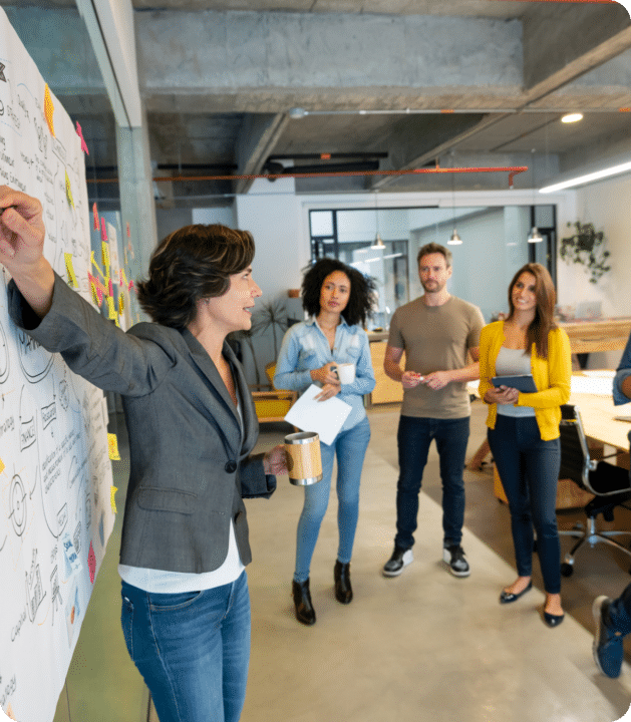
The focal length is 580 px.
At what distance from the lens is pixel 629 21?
3.44 metres

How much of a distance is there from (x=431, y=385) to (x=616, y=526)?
1.88 metres

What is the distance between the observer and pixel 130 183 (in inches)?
146

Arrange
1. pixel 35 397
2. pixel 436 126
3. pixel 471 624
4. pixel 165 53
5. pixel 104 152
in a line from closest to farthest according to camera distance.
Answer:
pixel 35 397, pixel 104 152, pixel 471 624, pixel 165 53, pixel 436 126

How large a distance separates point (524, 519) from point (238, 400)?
1941mm

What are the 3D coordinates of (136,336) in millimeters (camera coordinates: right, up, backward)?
(-351, 48, -1135)

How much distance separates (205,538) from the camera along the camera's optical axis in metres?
1.17

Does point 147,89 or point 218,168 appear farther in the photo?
point 218,168

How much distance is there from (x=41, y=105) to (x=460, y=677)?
2.38 meters

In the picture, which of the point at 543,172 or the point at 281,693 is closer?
the point at 281,693

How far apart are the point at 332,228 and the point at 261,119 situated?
13.8 ft

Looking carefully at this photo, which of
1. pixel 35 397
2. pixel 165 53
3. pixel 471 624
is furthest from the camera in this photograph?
pixel 165 53

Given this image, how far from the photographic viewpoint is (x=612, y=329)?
8742mm

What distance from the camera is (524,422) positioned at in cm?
262

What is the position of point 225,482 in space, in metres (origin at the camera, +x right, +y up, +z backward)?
(-0.19, -0.26, -1.22)

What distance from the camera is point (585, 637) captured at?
8.17ft

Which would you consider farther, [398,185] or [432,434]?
[398,185]

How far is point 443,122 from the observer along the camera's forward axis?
6840mm

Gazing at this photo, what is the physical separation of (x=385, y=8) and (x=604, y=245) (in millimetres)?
7676

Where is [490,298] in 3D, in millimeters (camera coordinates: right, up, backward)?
(3209, 1153, -10609)

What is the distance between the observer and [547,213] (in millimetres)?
10844

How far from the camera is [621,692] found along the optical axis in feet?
7.03

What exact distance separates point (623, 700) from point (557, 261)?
390 inches
